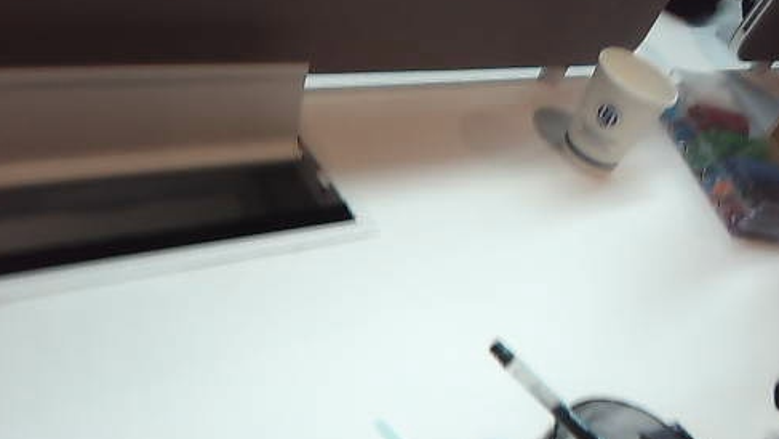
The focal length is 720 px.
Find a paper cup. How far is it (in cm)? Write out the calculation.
Pixel: (629, 90)
Edge pixels: (594, 164), (646, 61)
Size in pixels = √((646 − 594)² + (164 − 61)²) = 115 px
Real size ≈ 9.6 cm
Distance from the camera = focal length × real size / size in pixels = 720 × 9.6 / 115 = 60.1 cm
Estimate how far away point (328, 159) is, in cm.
53.9
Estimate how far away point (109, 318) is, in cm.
38.8
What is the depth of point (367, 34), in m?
0.556
